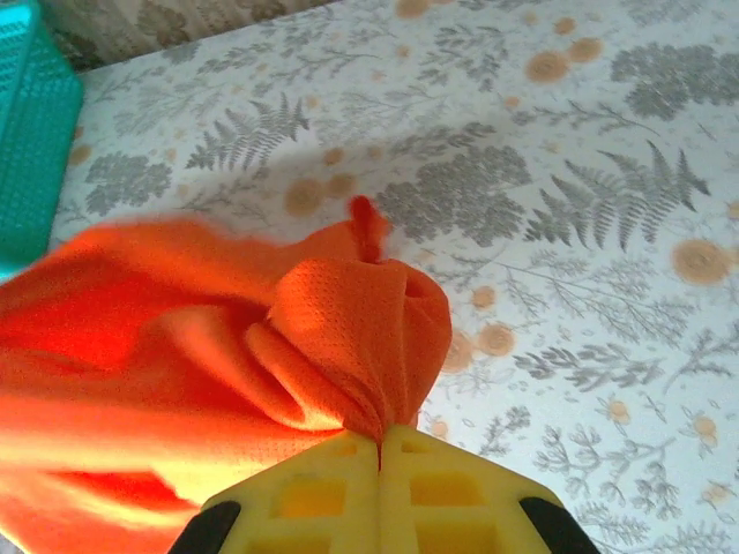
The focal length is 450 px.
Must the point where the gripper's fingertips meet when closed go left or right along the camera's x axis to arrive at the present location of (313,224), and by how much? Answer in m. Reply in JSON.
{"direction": "left", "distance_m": 0.062}

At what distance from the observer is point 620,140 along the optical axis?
0.413 meters

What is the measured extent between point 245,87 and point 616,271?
0.459 m

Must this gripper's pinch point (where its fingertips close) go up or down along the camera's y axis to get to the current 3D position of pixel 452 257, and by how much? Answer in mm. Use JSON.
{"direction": "up", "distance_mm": 53}

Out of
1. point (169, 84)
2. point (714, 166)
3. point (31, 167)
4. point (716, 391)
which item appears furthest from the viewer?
point (169, 84)

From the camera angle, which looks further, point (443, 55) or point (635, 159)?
point (443, 55)

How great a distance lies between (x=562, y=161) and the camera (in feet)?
1.378

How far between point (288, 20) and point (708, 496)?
2.110 feet

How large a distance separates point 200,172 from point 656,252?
47.3 centimetres

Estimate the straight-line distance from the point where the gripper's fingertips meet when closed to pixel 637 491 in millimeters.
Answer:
325

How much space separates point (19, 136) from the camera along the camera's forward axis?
50.0 cm

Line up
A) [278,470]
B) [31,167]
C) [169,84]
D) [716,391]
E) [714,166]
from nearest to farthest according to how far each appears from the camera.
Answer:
[278,470], [716,391], [714,166], [31,167], [169,84]

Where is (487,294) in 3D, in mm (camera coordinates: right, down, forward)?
(101, 16, 397)

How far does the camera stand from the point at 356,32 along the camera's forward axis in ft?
1.746

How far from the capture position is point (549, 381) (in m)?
0.363

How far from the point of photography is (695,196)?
38.1 cm

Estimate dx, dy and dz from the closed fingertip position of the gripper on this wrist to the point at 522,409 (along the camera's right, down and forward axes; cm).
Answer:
(11.9, 7.1, 26.8)

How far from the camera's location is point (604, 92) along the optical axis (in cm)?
43.1

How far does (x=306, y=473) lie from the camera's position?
2.78 inches

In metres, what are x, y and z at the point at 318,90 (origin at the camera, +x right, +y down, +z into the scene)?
(-0.063, -0.214, 0.518)

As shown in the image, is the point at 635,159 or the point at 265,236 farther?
the point at 265,236

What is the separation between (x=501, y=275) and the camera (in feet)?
1.313

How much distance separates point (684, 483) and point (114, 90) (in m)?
0.755

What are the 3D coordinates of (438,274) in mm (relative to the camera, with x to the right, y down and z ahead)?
(60, -2, 414)

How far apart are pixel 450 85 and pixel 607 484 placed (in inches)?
15.57

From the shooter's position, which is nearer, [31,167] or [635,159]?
[635,159]

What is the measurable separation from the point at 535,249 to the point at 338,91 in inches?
11.14
